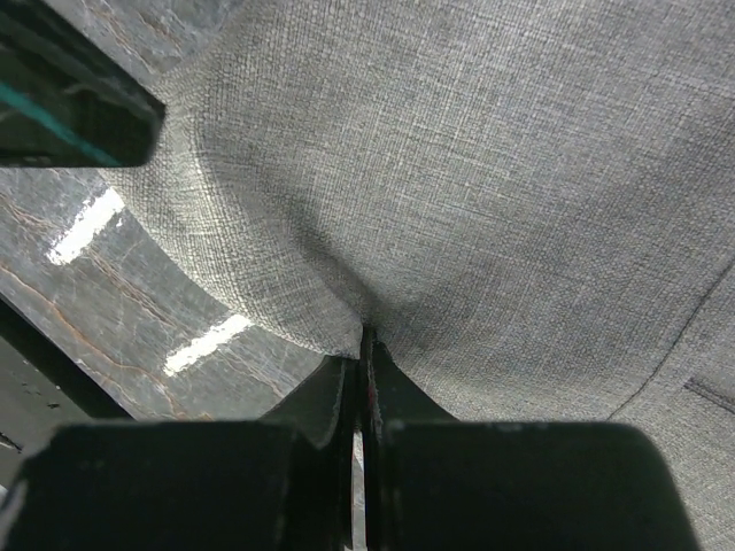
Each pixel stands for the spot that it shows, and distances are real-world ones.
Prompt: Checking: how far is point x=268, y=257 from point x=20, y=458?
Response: ~0.234 m

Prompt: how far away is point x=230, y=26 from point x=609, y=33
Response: ~0.087 m

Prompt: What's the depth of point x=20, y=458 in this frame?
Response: ~0.248 m

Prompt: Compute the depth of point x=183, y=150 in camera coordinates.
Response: ~0.116 m

